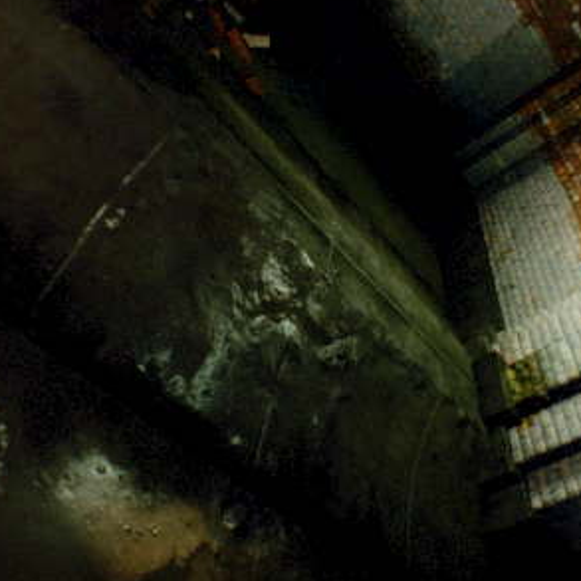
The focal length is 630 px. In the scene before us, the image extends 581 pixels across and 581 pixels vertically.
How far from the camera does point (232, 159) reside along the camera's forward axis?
12.2 ft

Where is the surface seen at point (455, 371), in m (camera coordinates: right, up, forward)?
(1.28, -0.62, 4.79)

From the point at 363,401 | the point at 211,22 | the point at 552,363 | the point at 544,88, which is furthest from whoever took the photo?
the point at 544,88

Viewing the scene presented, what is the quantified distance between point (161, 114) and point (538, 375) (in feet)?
10.8

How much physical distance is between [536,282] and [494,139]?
274 centimetres

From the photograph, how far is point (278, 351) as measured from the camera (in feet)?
11.8

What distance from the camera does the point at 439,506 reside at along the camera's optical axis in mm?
4185

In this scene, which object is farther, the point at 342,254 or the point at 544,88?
the point at 544,88

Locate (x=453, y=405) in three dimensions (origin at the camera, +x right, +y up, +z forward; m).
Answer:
(1.18, -0.82, 4.47)

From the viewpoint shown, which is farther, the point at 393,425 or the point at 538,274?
the point at 538,274

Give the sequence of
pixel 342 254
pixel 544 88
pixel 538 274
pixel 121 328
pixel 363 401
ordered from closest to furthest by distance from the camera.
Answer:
pixel 121 328
pixel 363 401
pixel 342 254
pixel 538 274
pixel 544 88

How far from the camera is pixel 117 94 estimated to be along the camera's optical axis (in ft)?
10.6

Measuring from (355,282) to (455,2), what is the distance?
16.8 feet

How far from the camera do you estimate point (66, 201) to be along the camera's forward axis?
9.74 feet

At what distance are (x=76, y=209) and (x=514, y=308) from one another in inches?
181

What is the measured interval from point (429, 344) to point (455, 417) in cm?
56

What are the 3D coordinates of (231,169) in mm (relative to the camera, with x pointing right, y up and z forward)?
(-320, 692, 3643)

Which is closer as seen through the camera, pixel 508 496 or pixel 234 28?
pixel 508 496

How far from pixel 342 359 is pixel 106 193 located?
1685 mm

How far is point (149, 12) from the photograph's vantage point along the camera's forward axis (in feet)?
10.7

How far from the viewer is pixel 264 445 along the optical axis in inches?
128

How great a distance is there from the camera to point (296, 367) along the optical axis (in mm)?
3668

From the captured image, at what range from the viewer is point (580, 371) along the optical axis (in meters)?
4.45
